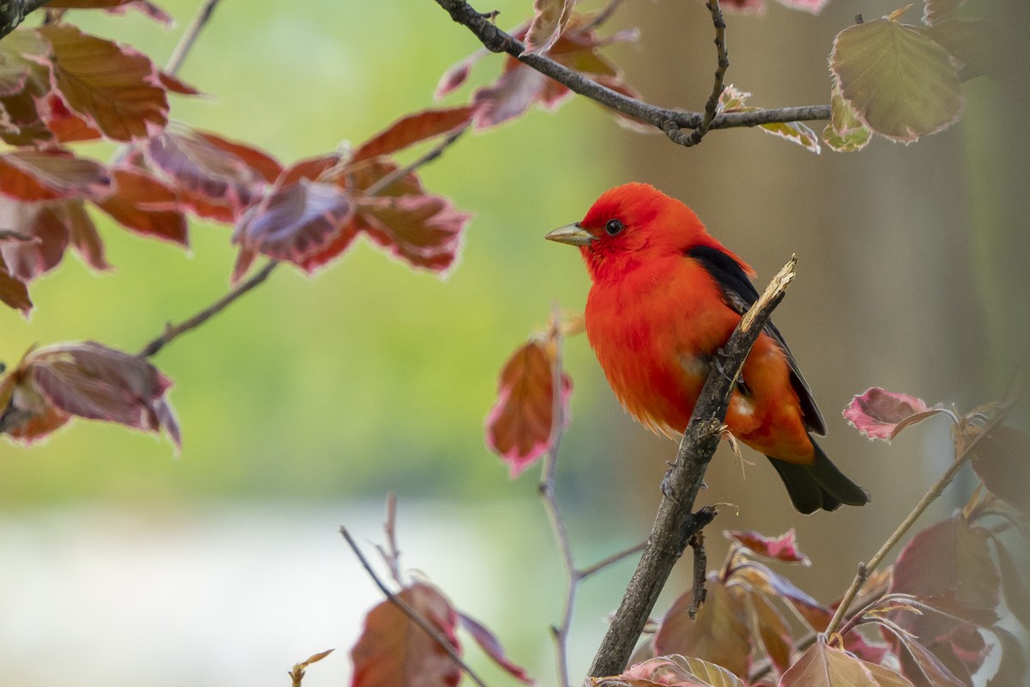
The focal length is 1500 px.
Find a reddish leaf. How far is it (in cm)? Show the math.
Pixel: (525, 407)
Edges: (511, 476), (541, 340)
Size in the image = √((541 - 511)² + (476 - 340)²) = 139 px
True size ≈ 5.8 cm
Depth = focal length × true size / size in the image = 1500 × 5.8 / 139 = 62.6 cm
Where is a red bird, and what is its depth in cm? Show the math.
Pixel: (686, 331)
Edges: (590, 208), (834, 507)
Size in the image = √((834 - 590)² + (507 - 208)²) = 386 px
True size ≈ 15.7 cm
Depth = focal length × true size / size in the image = 1500 × 15.7 / 386 = 61.0 cm
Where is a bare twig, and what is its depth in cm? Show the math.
Pixel: (271, 264)
Edges: (141, 355), (463, 129)
Size in the image = √((463 - 141)² + (355 - 129)²) = 393 px
True size ≈ 15.4 cm
Depth = focal length × true size / size in the image = 1500 × 15.4 / 393 = 58.8 cm
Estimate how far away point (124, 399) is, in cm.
52.5
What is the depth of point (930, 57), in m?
0.435
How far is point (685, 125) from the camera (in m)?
0.458
